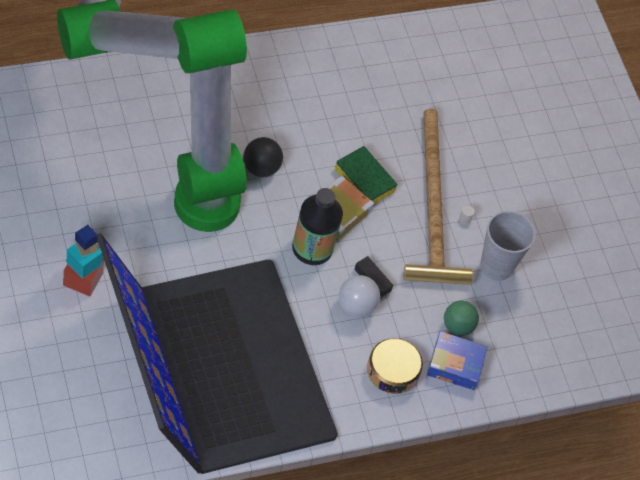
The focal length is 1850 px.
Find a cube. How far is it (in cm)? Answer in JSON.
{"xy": [83, 262], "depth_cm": 285.8}
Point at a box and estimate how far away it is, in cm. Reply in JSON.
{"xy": [457, 360], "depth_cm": 292.6}
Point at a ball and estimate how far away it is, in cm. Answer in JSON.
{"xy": [461, 318], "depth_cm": 294.0}
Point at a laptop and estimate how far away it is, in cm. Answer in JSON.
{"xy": [223, 363], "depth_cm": 288.4}
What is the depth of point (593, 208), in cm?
315.4
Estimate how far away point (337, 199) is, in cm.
305.7
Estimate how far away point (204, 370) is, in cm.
287.3
